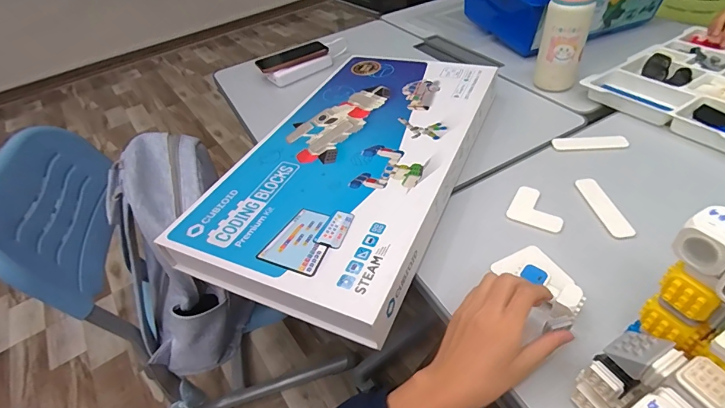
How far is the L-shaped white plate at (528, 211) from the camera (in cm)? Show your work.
Endpoints: (509, 205), (564, 222)
Real span: about 7.6 cm
Span in pixels = sqrt((564 - 509)^2 + (222 - 205)^2) = 58 px
Focal length: about 390 px
Distance = focal length * real span / span in pixels = 390 * 7.6 / 58 = 51.1 cm
